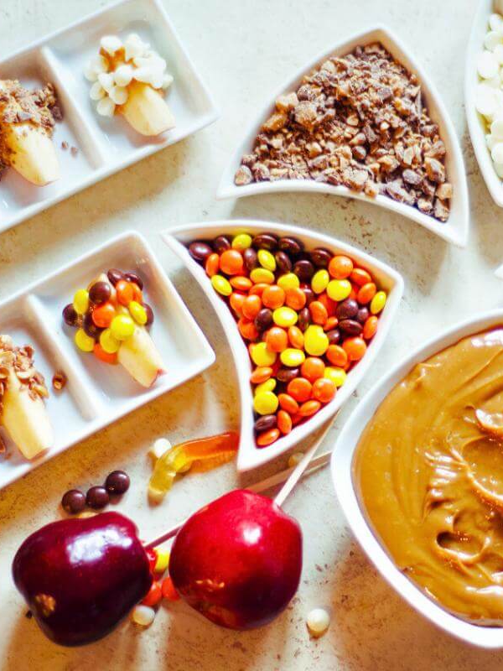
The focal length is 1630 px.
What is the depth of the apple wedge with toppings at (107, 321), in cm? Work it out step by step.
Endpoints: (106, 271), (148, 388)
Actual size ≈ 7.1 cm
Apparent size = √((148 − 106)² + (388 − 271)²) = 124 px
Distance from the camera = focal length × actual size ÷ apparent size = 1630 × 7.1 ÷ 124 = 93.3 cm
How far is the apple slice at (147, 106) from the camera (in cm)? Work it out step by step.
Endpoints: (129, 85), (162, 135)
Actual size ≈ 3.5 cm
Apparent size = √((162 − 129)² + (135 − 85)²) = 60 px
Distance from the camera = focal length × actual size ÷ apparent size = 1630 × 3.5 ÷ 60 = 95.1 cm
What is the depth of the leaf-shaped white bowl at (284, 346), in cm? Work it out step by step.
Endpoints: (200, 223), (271, 462)
Actual size ≈ 14.2 cm
Apparent size = √((271 − 200)² + (462 − 223)²) = 249 px
Distance from the camera = focal length × actual size ÷ apparent size = 1630 × 14.2 ÷ 249 = 93.0 cm
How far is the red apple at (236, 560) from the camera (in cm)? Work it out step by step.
Endpoints: (238, 489), (238, 630)
Actual size ≈ 7.8 cm
Apparent size = 630 − 489 = 141 px
Distance from the camera = focal length × actual size ÷ apparent size = 1630 × 7.8 ÷ 141 = 90.2 cm
